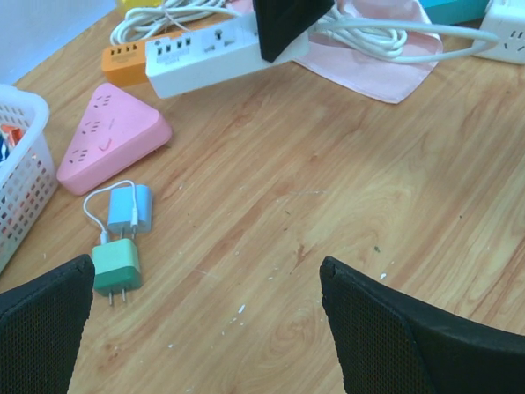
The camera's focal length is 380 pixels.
Counting items across the picture from one side, which side, left or right, should you count from for the green plug at pixel (117,267) to be counted after the white cube socket? right
From the camera's view, which side of the white cube socket, left or right, is farther from the gripper? right
If a spotlight crossed the photo starting at the right edge, would it light the green plug at pixel (117,267) after or before lighting the centre? after
If the photo were flipped upside down, which of the green plug at pixel (117,267) or the white cube socket would end up nearer the bottom edge? the white cube socket
